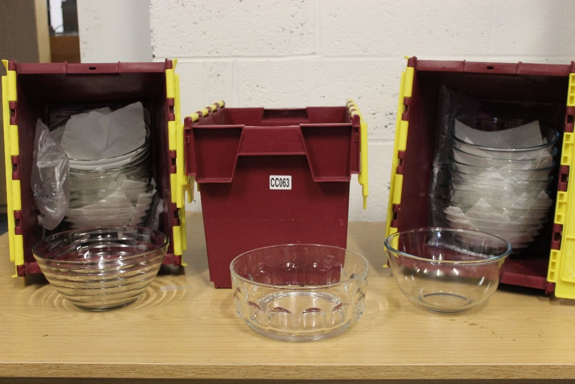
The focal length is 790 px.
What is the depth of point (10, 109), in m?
1.29
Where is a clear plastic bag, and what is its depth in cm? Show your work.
Location: (444, 145)
Endpoints: (431, 224), (456, 91)
Size in pixels = √((456 − 431)² + (224 − 91)²) = 135 px
Actual size ≈ 25.2 cm
Depth = focal length × actual size ÷ size in pixels = 790 × 25.2 ÷ 135 = 147.5 cm
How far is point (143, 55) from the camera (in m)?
1.89
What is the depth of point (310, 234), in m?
1.31
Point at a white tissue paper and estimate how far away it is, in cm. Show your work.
Location: (501, 137)
Endpoints: (455, 135), (542, 138)
Size in pixels = √((542 − 455)² + (138 − 135)²) = 87 px
Actual size ≈ 15.9 cm
Depth = focal length × actual size ÷ size in pixels = 790 × 15.9 ÷ 87 = 144.4 cm
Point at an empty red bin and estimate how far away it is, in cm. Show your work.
Location: (273, 177)
Endpoints: (203, 202), (365, 142)
Size in pixels = √((365 − 203)² + (202 − 142)²) = 173 px
Actual size ≈ 28.1 cm
Depth = focal length × actual size ÷ size in pixels = 790 × 28.1 ÷ 173 = 128.3 cm
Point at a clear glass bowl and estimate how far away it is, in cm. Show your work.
Location: (299, 290)
Endpoints: (233, 290), (366, 289)
Size in pixels = √((366 − 233)² + (290 − 289)²) = 133 px
Actual size ≈ 20.7 cm
Depth = focal length × actual size ÷ size in pixels = 790 × 20.7 ÷ 133 = 123.0 cm
